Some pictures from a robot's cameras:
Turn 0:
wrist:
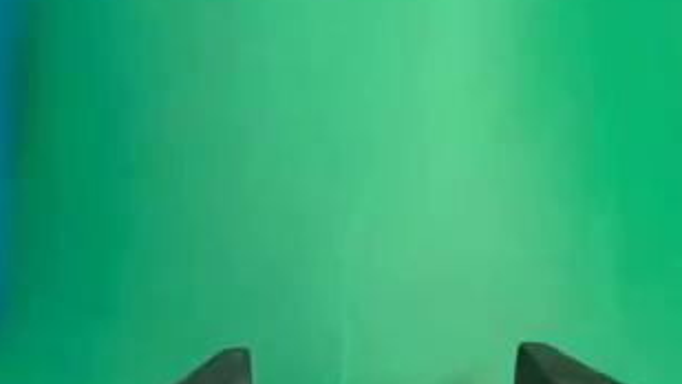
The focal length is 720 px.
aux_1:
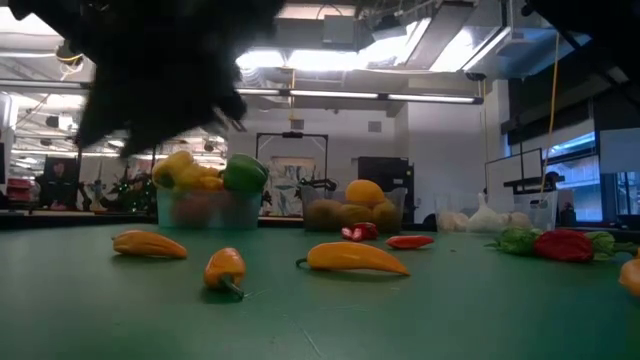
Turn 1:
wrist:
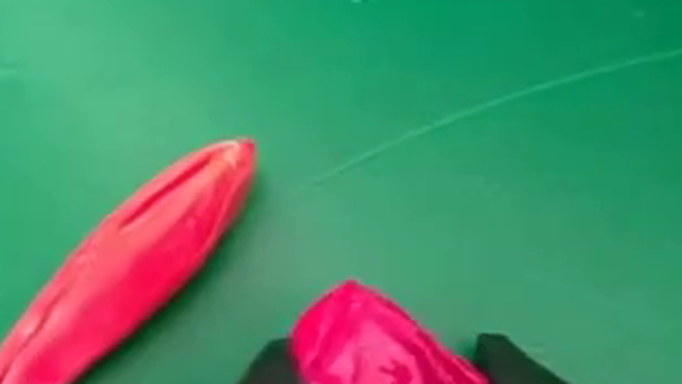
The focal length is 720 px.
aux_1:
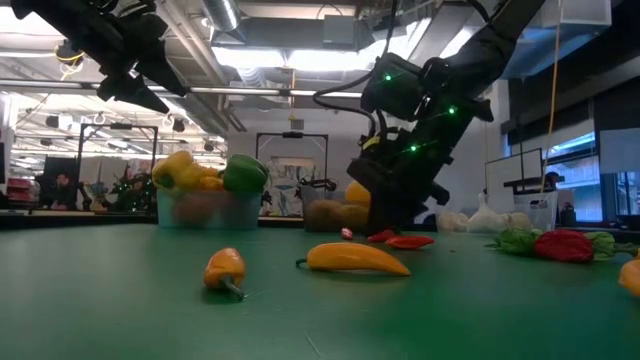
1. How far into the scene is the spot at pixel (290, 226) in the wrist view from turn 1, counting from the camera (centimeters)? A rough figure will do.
12
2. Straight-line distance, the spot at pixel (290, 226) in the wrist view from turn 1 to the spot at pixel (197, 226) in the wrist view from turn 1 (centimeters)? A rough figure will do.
2
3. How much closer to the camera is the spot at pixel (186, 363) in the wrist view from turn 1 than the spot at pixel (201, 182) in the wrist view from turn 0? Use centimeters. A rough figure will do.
8
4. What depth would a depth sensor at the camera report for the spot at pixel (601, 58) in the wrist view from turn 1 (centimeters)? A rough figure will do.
13
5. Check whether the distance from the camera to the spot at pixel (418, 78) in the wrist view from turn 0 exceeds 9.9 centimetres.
Yes
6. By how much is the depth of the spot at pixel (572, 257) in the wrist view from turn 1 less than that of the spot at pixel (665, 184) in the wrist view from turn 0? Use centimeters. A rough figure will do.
8
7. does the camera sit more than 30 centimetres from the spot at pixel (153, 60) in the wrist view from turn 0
No
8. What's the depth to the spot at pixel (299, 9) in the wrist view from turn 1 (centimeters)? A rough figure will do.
14
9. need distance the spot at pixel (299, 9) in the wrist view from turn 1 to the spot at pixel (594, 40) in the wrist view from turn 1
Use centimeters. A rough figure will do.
5
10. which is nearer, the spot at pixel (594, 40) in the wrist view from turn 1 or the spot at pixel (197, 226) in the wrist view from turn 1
spot at pixel (197, 226) in the wrist view from turn 1
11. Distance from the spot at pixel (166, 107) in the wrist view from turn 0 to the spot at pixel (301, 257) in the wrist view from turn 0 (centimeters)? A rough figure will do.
6
